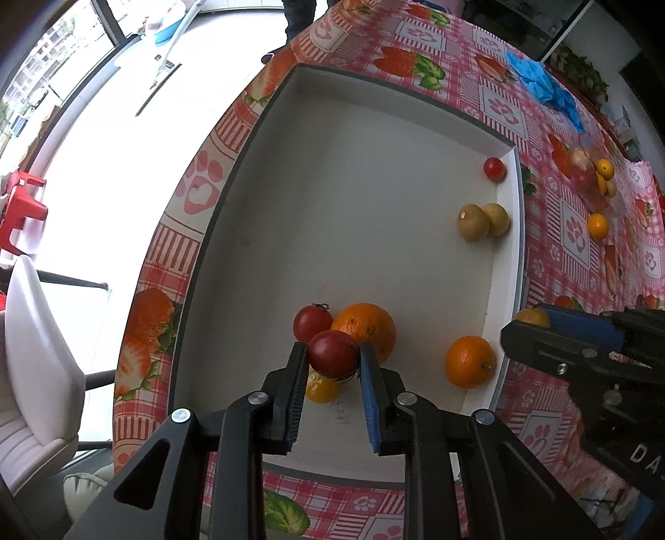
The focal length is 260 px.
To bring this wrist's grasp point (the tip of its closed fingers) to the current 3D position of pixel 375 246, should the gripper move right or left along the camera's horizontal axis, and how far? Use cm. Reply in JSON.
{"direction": "right", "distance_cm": 2.9}

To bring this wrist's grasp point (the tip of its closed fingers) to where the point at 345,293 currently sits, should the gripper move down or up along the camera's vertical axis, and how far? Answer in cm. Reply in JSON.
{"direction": "up", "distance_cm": 2.8}

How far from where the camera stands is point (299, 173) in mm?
181

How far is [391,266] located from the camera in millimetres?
179

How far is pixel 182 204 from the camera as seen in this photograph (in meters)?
0.15

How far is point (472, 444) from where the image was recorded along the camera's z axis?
0.06 m

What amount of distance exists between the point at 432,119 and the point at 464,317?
176mm

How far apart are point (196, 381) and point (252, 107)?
0.726 feet

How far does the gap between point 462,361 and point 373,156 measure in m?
0.17

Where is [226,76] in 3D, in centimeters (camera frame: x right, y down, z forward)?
(-11.9, -22.7, 19.3)

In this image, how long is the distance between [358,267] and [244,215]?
9.0 cm

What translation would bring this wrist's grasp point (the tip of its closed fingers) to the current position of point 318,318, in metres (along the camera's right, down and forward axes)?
(-0.010, -0.014, 0.020)

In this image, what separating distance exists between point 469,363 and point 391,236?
4.14 inches

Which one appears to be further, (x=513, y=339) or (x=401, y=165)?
(x=401, y=165)

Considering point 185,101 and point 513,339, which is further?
point 185,101

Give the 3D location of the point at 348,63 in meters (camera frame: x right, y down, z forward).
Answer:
(0.015, -0.247, 0.208)

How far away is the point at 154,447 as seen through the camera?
0.153ft

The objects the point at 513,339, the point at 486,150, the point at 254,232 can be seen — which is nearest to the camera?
the point at 513,339

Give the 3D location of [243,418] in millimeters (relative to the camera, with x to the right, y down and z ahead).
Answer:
(-27, 40, 64)

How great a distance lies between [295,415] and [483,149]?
264 millimetres

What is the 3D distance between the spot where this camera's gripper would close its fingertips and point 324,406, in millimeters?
61

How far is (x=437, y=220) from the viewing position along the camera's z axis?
187 mm

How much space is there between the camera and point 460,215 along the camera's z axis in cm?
17.5

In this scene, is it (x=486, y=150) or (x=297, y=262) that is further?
(x=486, y=150)

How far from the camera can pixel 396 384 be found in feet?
0.29

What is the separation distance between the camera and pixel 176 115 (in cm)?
18.9

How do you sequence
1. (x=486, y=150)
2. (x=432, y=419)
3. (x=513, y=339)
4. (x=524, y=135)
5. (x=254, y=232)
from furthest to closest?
(x=524, y=135) > (x=486, y=150) > (x=254, y=232) > (x=513, y=339) > (x=432, y=419)
